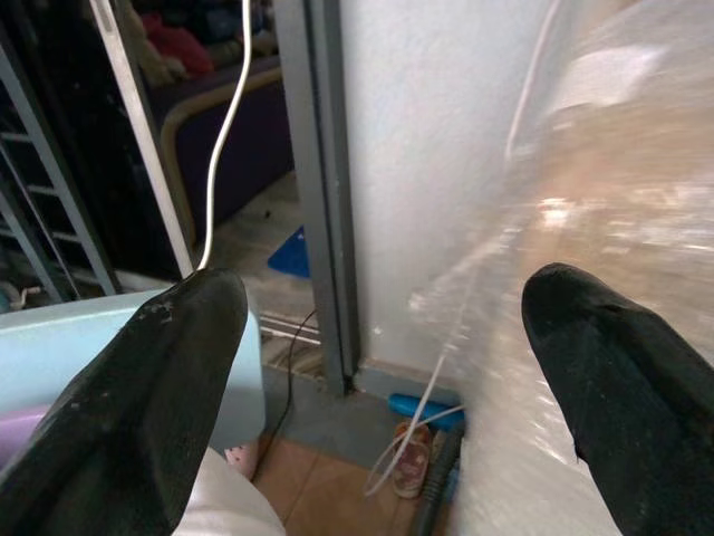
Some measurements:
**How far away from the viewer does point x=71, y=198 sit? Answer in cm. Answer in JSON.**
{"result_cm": 101.1}

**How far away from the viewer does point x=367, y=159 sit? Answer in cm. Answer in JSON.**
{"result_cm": 76.3}

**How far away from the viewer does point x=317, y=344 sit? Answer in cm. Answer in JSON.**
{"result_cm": 116.6}

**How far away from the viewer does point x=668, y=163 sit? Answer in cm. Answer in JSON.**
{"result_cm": 13.6}

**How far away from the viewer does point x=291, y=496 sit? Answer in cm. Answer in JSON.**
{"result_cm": 89.1}

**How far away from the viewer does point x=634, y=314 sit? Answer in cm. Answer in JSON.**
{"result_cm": 7.5}

